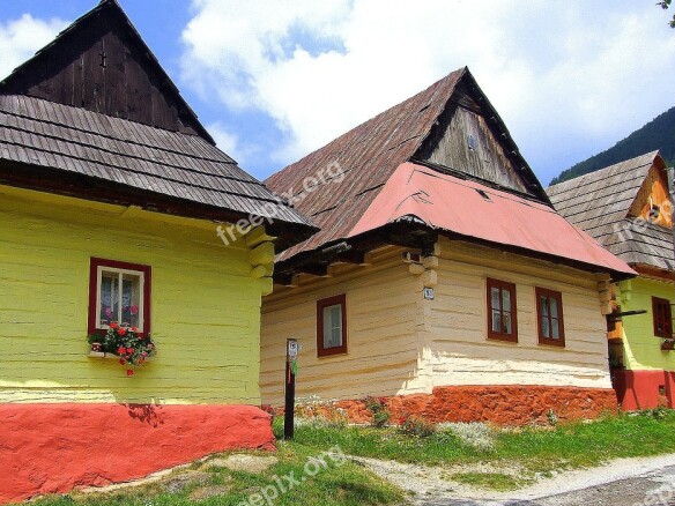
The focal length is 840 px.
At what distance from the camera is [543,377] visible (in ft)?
52.9

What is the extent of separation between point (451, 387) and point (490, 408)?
3.32ft

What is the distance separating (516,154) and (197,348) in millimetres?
9825

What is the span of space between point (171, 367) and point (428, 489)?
363cm

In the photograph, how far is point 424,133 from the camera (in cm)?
1656

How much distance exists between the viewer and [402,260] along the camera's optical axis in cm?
1464

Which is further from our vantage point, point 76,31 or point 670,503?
point 76,31

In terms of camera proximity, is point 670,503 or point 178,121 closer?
point 670,503

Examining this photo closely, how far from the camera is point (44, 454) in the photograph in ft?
31.3

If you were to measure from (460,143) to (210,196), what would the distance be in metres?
7.76

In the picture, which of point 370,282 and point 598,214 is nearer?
point 370,282

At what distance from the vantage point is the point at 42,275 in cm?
1016

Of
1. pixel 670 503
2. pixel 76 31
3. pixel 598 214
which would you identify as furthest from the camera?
pixel 598 214

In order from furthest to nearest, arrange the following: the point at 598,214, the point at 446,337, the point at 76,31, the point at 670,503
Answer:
the point at 598,214 → the point at 446,337 → the point at 76,31 → the point at 670,503

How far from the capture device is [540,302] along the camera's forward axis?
16.6 metres

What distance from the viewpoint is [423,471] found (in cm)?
1151

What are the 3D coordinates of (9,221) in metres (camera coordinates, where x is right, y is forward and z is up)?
(-3.97, 10.06, 0.38)

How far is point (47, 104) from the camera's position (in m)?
11.3

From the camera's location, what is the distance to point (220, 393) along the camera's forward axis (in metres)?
11.4

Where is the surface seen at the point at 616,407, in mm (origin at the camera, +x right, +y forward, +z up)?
(5758, 17581, -3183)

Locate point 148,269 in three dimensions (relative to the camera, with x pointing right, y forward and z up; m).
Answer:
(-2.50, 11.05, -0.22)

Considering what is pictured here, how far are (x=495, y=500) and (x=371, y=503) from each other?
1600mm

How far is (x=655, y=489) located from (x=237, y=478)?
5035 mm
